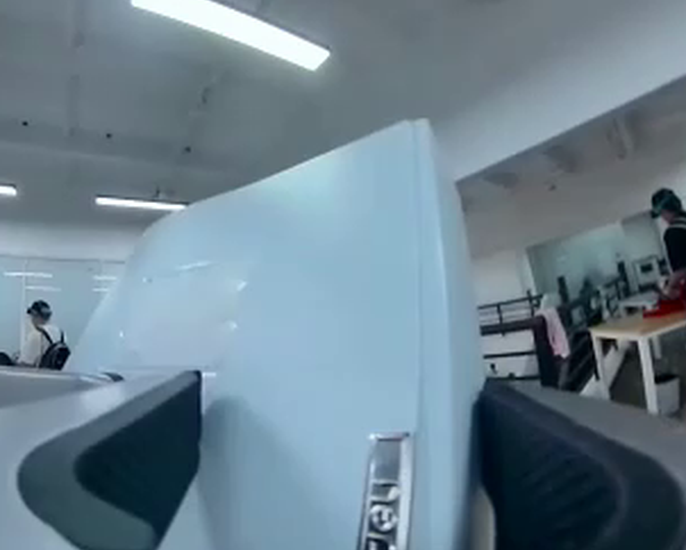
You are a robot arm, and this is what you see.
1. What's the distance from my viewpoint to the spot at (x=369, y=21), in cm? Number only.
258
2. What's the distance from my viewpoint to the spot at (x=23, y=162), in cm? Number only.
369
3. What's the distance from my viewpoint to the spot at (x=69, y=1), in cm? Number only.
176
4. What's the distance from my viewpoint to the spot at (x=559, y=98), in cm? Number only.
199
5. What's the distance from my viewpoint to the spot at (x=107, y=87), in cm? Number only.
289
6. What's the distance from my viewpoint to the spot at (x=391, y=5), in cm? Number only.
240
